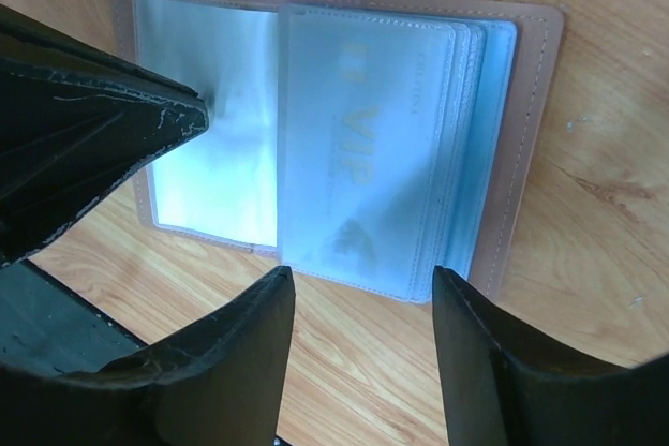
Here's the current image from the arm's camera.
**How far does the white VIP credit card located at (365,80) extend at its longest?**
9.3 cm

**Can you estimate how wide the white VIP credit card located at (365,80) actually is?**
5.6 cm

**Range to the card holder located at (497,94)?**
13.4 cm

**What's the distance from my viewpoint to the white VIP credit card located at (365,80)?**
14.3 cm

